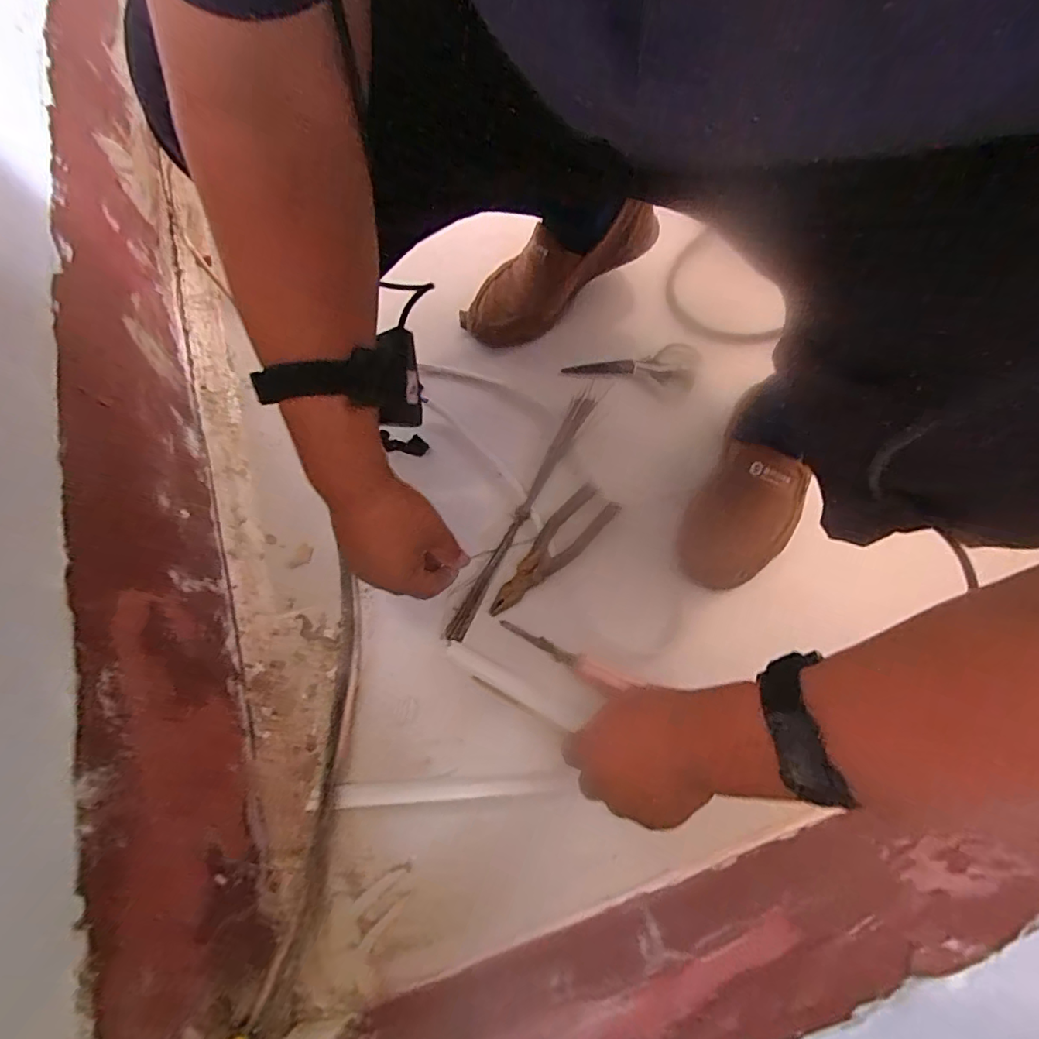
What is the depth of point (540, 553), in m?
0.521
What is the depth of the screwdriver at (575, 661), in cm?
49.2
